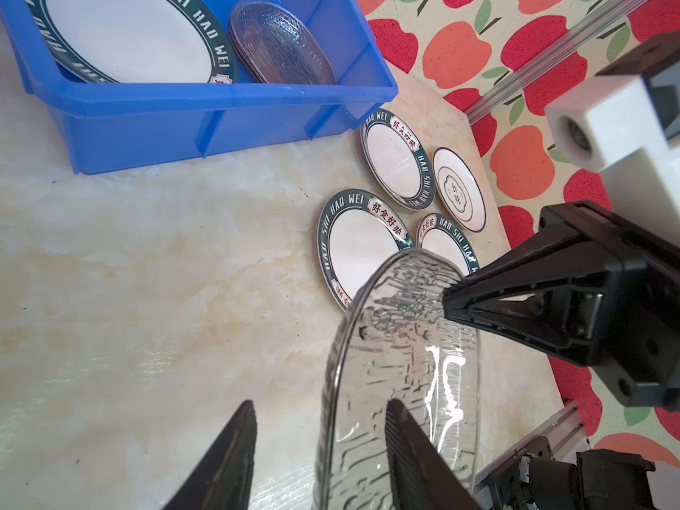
[INFO] the spot at 48,236/the spot at 573,70 closer to camera: The spot at 48,236
[INFO] the spot at 646,29 distance from viewpoint: 617 millimeters
[INFO] the spot at 639,195 camera distance: 144 millimeters
[INFO] camera range to the spot at 196,46: 296 millimeters
[INFO] the spot at 307,293 vs the spot at 319,37 farther: The spot at 319,37
